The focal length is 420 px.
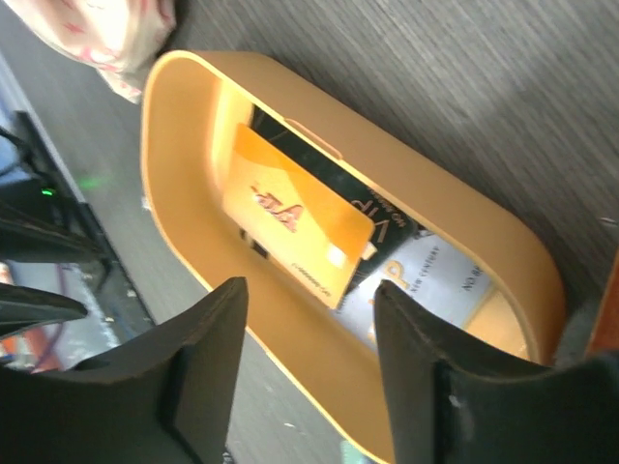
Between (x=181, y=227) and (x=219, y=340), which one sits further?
(x=181, y=227)

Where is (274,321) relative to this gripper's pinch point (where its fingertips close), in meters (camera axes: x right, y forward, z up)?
(-0.016, 0.047, -0.022)

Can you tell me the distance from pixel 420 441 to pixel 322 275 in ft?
0.377

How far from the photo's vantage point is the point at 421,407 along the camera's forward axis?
8.0 centimetres

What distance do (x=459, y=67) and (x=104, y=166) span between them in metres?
0.305

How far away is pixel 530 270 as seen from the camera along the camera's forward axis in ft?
0.388

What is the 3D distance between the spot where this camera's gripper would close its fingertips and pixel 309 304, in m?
0.059

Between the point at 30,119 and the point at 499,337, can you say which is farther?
the point at 30,119

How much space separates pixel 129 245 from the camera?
0.367 meters

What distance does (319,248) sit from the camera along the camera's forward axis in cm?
18.8

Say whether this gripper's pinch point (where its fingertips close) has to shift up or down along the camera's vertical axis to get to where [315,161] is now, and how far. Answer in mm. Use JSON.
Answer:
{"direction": "up", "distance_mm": 49}

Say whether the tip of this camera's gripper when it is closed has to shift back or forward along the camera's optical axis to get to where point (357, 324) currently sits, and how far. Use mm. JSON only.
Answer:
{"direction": "forward", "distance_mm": 40}

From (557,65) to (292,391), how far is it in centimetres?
22.4

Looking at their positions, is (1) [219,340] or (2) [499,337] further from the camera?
(2) [499,337]

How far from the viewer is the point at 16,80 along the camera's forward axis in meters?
0.430

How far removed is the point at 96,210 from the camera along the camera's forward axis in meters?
0.393

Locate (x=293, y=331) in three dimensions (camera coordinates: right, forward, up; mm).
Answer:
(-7, 194, -46)

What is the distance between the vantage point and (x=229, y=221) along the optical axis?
229mm

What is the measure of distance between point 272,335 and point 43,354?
0.704m

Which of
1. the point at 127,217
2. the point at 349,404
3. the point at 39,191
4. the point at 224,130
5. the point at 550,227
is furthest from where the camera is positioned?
the point at 39,191

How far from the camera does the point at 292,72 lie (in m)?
0.172

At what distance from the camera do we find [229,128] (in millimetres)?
210

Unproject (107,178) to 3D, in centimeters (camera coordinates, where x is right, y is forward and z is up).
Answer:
(-16.9, 35.2, 4.5)

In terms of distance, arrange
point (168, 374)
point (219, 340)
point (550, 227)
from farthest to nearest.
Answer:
point (550, 227)
point (219, 340)
point (168, 374)

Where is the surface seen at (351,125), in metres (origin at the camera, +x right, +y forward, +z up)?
(0.015, 0.151, 0.038)

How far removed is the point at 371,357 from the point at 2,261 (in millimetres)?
213

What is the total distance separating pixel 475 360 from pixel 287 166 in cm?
12.8
